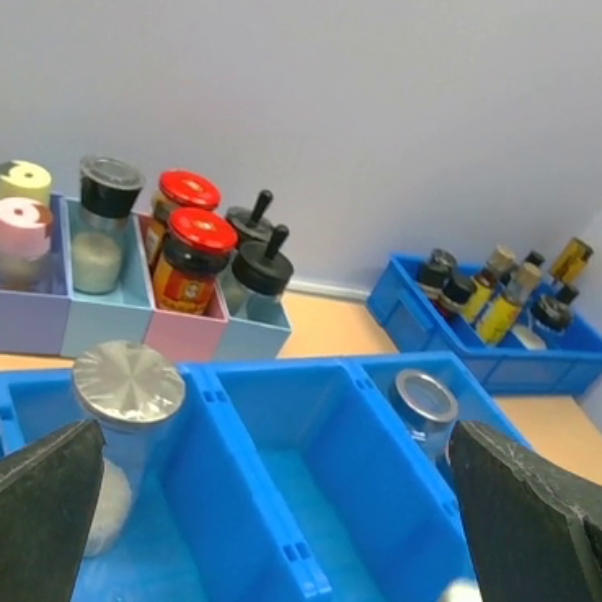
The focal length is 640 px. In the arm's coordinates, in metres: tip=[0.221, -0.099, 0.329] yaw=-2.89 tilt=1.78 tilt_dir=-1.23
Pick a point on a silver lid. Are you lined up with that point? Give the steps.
Silver lid: pixel (128, 385)
Spot straight below the gripper: below the picture
Gap right in the picture: about -0.035 m
Gap up in the picture: about 0.185 m
Picture right, in the arm's axes = (cos(yaw), sin(yaw)) = (cos(-2.89), sin(-2.89)) = (-0.969, -0.249)
Picture up, in the arm's axes = (-sin(yaw), cos(yaw)) = (0.249, -0.969)
Move = gap right * picture right + gap up * picture up = -0.035 * (-0.969, -0.249) + 0.185 * (0.249, -0.969) = (0.080, -0.171) m
Target = tip + move = (0.221, -0.099) + (0.080, -0.171) = (0.301, -0.270) m
Distance to move = sqrt(0.080^2 + (-0.171)^2) = 0.189 m
Lined up (within 0.02 m)? 0.189 >= 0.02, so no
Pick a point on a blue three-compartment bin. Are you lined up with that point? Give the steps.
Blue three-compartment bin: pixel (284, 557)
Spot straight below the gripper: below the picture
Gap right in the picture: about 0.085 m
Gap up in the picture: about 0.128 m
Picture right, in the arm's axes = (cos(yaw), sin(yaw)) = (cos(-2.89), sin(-2.89)) = (-0.969, -0.249)
Picture up, in the arm's axes = (-sin(yaw), cos(yaw)) = (0.249, -0.969)
Move = gap right * picture right + gap up * picture up = 0.085 * (-0.969, -0.249) + 0.128 * (0.249, -0.969) = (-0.050, -0.145) m
Target = tip + move = (0.221, -0.099) + (-0.050, -0.145) = (0.171, -0.244) m
Distance to move = sqrt((-0.050)^2 + (-0.145)^2) = 0.153 m
Lined up (within 0.02 m)? 0.153 >= 0.02, so no
